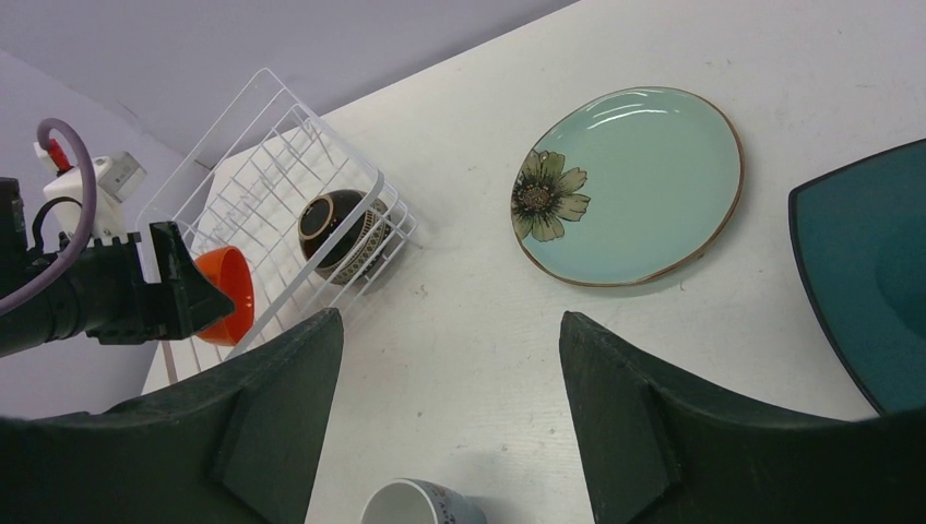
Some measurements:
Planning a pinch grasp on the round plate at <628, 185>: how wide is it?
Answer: 196 mm
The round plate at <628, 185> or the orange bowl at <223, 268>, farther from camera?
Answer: the orange bowl
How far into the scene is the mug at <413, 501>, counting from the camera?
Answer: 344 mm
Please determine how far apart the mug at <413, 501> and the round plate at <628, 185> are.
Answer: 316 mm
